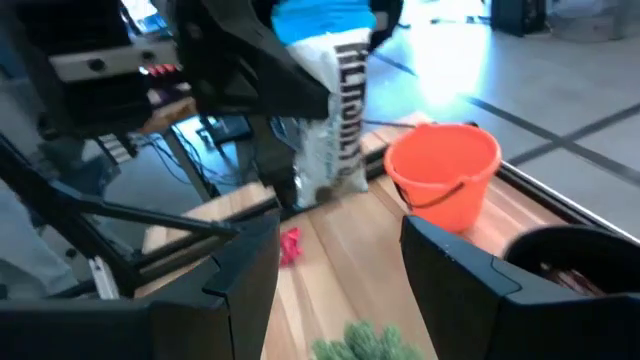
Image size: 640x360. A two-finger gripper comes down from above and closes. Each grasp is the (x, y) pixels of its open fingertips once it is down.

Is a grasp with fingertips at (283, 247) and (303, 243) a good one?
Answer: Yes

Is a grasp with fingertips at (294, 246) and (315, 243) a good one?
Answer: No

